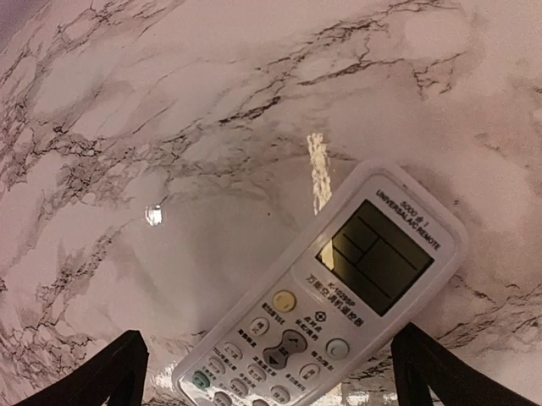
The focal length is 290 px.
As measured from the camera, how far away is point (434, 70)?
0.332ft

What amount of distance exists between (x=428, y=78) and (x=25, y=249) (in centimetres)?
30.1

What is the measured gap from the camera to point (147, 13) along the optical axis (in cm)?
15.5

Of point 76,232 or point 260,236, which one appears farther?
point 76,232

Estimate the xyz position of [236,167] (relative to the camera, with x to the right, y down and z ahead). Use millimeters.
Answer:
(-12, -15, 128)

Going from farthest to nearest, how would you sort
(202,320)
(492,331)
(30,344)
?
(30,344) → (202,320) → (492,331)

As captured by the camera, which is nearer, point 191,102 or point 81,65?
point 191,102

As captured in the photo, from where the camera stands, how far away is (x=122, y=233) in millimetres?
148

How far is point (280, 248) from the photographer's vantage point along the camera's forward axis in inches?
4.70

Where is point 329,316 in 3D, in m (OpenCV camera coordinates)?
(0.022, 0.039, 0.092)

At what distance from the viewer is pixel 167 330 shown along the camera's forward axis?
0.136 metres

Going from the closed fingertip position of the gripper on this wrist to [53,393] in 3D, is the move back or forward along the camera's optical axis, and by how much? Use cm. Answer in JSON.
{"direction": "back", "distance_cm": 4.6}

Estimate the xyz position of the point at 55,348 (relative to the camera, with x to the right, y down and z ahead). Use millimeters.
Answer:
(-169, 120, 173)

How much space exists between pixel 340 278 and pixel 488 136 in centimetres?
8.4

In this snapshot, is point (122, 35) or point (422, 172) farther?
point (122, 35)

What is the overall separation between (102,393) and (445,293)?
0.407ft

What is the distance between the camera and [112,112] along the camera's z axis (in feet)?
0.514

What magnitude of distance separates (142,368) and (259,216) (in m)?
0.077

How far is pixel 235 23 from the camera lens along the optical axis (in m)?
0.132

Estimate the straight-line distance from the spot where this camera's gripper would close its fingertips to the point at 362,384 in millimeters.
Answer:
50

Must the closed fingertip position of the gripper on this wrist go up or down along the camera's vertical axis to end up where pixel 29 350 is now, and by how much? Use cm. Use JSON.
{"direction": "down", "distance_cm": 9.3}

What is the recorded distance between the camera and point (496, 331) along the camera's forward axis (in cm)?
8.7

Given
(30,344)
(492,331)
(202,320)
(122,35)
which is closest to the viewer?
(492,331)

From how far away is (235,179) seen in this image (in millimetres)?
127

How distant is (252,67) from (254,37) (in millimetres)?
17

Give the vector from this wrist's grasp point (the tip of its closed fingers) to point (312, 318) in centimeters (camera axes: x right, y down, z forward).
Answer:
(1.4, -1.1, 0.1)
